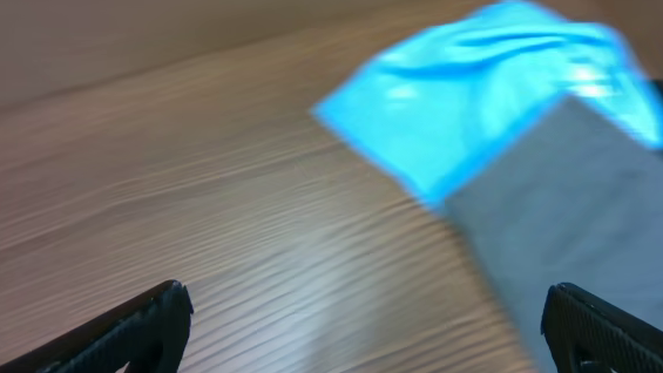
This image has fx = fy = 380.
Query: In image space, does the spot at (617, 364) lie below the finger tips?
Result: Yes.
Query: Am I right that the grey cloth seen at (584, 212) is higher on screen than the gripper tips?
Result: Yes.
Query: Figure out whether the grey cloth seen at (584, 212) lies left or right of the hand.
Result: Right.
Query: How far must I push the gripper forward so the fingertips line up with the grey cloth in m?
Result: 0.248 metres.
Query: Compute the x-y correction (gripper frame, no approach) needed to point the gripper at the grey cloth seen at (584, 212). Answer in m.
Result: 0.213 metres to the right and 0.128 metres down.
